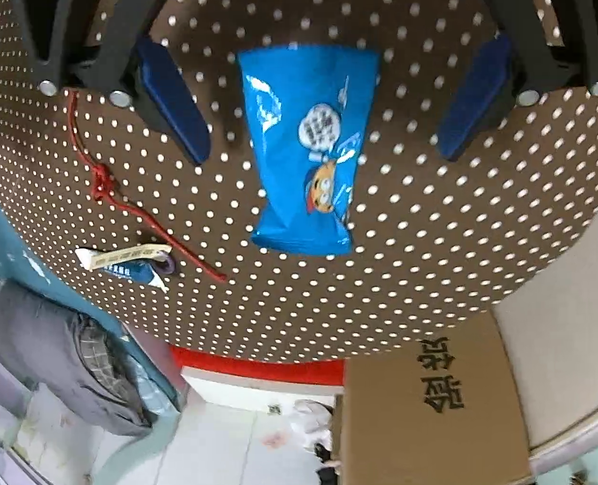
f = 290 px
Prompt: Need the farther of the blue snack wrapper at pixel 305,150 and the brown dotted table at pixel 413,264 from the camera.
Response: the brown dotted table

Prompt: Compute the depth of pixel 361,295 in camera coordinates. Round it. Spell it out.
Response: eighteen centimetres

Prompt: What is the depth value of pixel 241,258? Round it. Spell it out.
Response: eighteen centimetres

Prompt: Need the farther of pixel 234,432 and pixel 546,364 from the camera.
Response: pixel 234,432

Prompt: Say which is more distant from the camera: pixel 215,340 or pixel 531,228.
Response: pixel 215,340

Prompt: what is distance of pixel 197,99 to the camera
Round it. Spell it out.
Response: twelve centimetres

